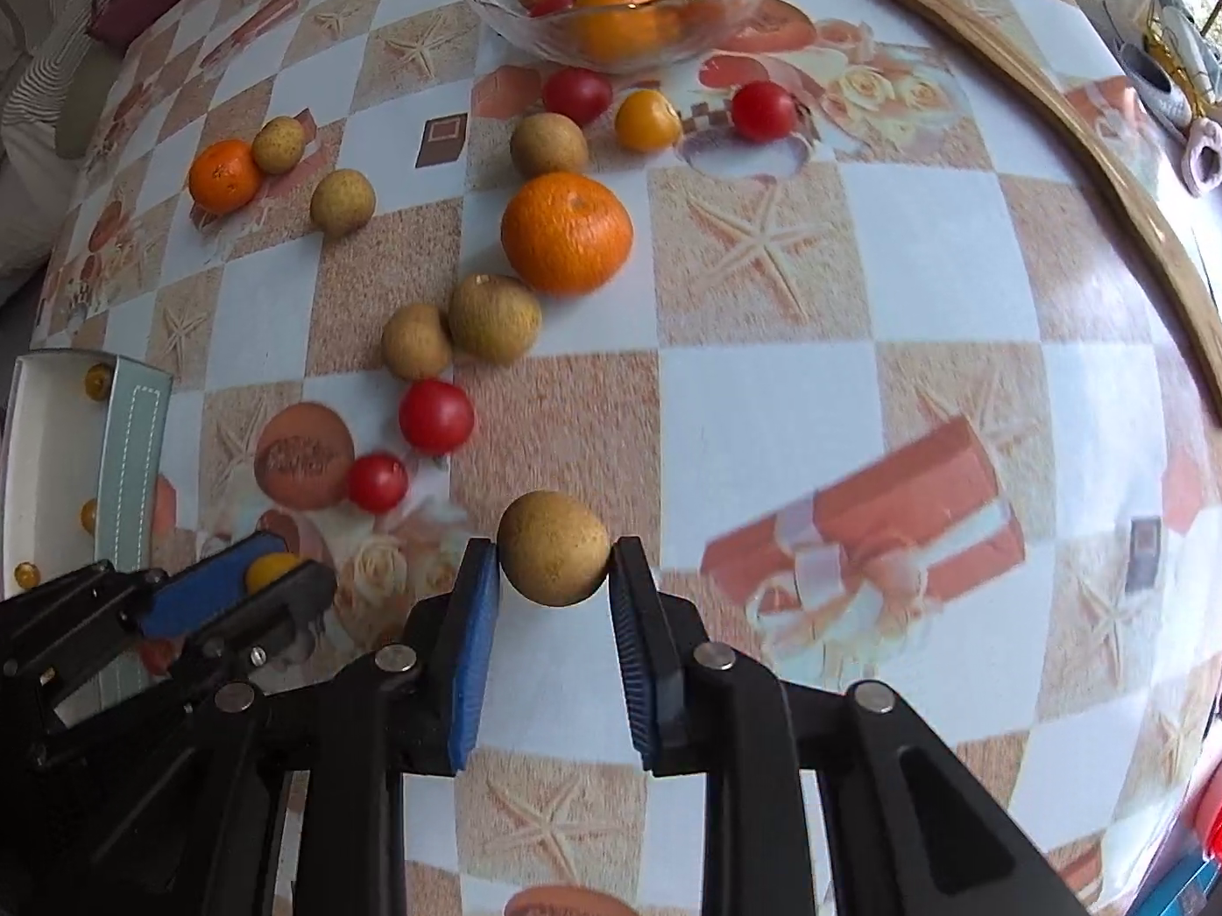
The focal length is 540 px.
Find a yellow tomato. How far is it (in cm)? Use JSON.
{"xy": [649, 125], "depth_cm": 14.9}
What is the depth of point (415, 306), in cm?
15.8
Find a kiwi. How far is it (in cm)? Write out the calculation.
Location: (493, 314)
Edge pixels: (448, 307), (539, 329)
Size in pixels = √((539 - 448)² + (329 - 307)²) = 94 px
True size ≈ 2.7 cm
Distance = focal length · true size / size in pixels = 540 · 2.7 / 94 = 15.5 cm
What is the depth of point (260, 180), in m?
0.211
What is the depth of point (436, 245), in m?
0.182
